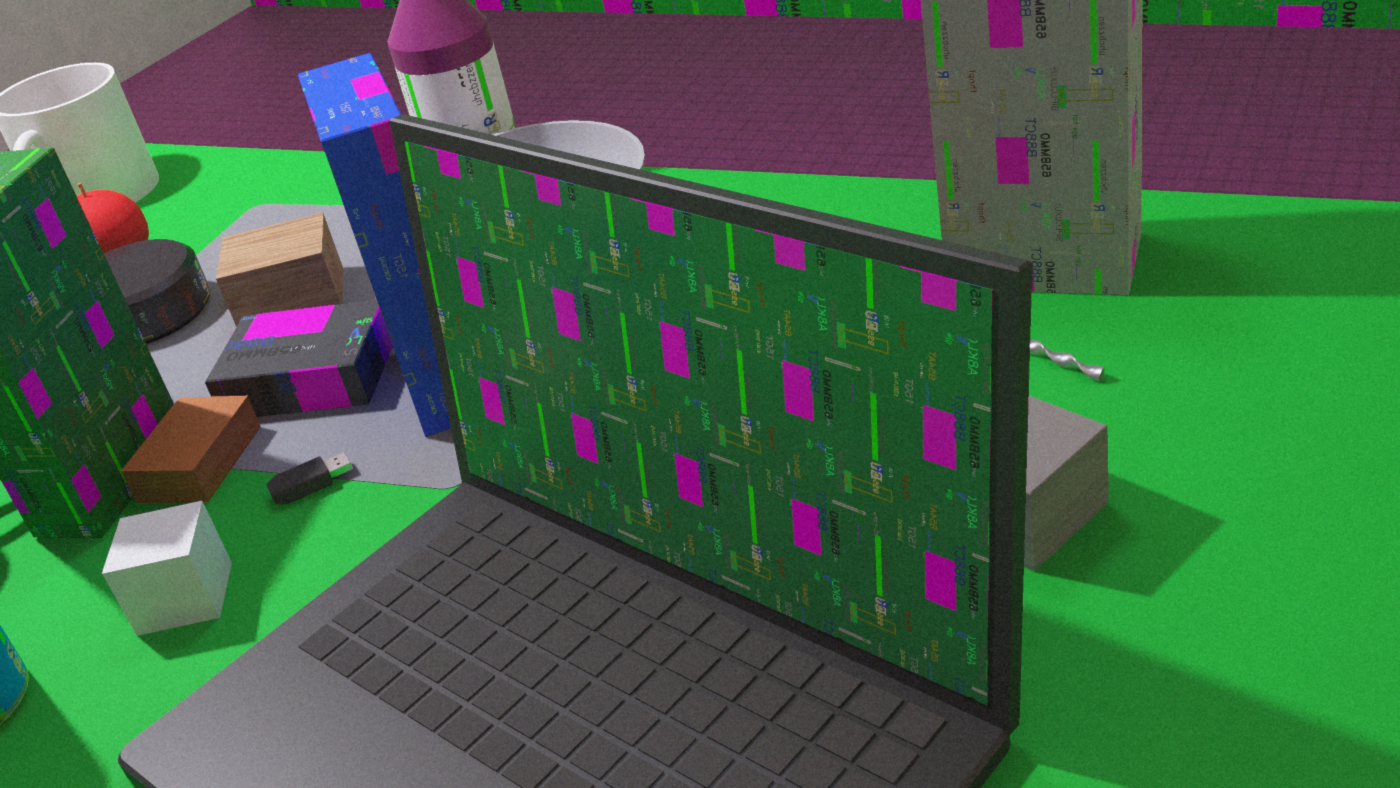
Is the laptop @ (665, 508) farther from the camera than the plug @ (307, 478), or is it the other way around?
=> the plug
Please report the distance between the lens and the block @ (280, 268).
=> 34.7 inches
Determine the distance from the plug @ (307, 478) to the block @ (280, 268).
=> 7.5 inches
